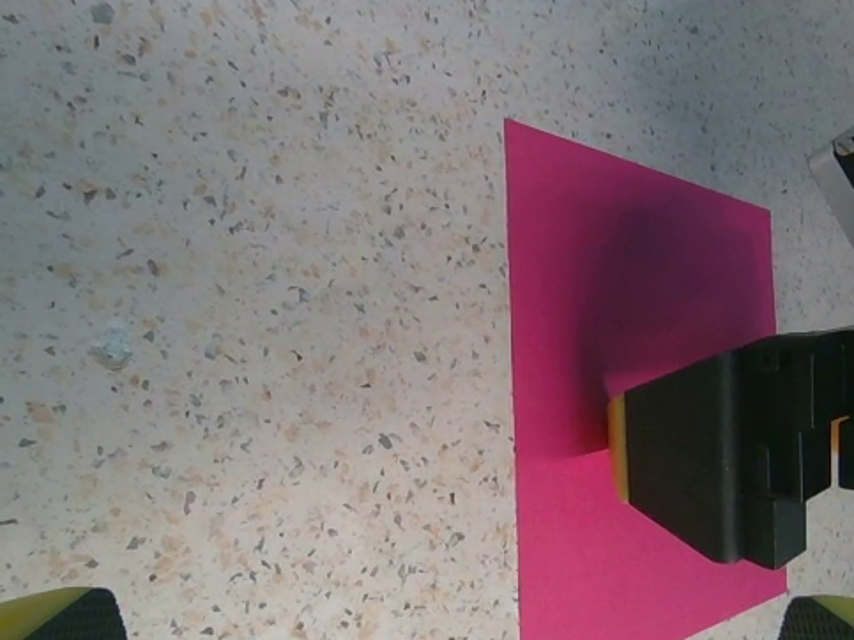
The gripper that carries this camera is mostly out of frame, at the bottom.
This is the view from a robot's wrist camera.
Still short of the pink paper located at (639,266) after the jaws advance 4 inches straight ahead?
Yes.
Would you say the pink paper located at (639,266) is left or right of the gripper?
Right.
